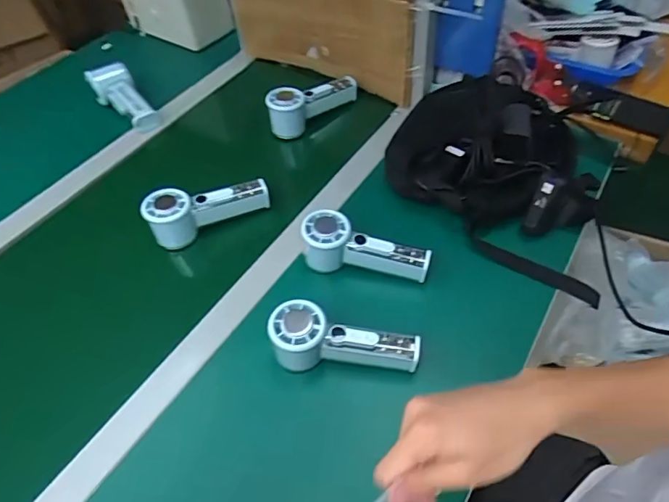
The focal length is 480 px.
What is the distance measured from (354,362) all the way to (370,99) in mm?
478

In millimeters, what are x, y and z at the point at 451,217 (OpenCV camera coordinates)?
(153, -43, 616)

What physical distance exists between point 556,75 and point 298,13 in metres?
0.426

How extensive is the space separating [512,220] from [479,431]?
13.63 inches

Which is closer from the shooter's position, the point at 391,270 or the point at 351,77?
the point at 391,270

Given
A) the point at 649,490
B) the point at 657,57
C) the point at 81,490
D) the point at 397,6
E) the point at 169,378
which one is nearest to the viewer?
the point at 649,490

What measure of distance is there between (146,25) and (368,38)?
48.2 cm

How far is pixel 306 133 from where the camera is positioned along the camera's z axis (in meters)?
0.791

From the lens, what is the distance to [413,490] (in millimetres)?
319

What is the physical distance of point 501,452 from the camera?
317mm

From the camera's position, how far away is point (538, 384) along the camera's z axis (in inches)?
13.60

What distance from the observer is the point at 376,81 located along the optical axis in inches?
30.70

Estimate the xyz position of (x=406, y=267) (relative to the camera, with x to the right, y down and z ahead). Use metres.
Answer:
(0.085, 0.019, 0.556)

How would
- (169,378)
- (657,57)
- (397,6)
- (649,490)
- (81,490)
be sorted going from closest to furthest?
(649,490), (81,490), (169,378), (397,6), (657,57)

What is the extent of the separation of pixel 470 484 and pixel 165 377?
0.351 meters

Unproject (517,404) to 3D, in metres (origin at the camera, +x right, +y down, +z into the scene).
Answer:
(0.131, 0.109, 0.332)

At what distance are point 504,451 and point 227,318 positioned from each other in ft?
1.176

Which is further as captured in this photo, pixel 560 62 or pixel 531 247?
pixel 560 62

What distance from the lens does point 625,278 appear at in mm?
908

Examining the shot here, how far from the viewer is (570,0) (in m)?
0.791

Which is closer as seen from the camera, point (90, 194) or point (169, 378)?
point (169, 378)

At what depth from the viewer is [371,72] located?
76.9 centimetres

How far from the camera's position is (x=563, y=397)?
1.101 ft
